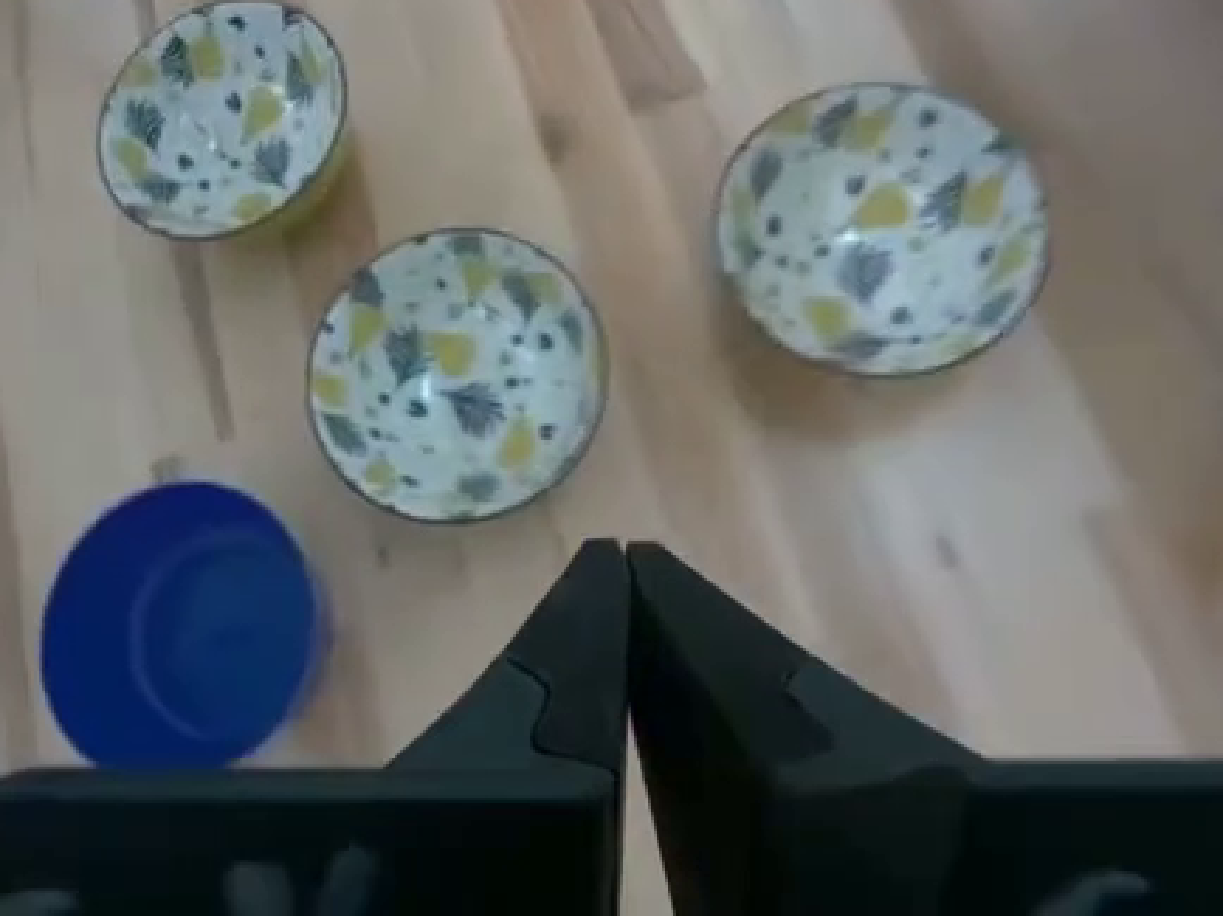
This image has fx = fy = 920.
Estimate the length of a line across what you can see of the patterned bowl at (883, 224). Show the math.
Real size ≈ 11.9 cm
Edges: (717, 231), (1046, 231)
Apparent size = 1046 − 717 = 329 px
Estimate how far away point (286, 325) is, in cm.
43.9
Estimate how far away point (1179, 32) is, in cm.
39.7
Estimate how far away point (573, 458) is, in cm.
35.3
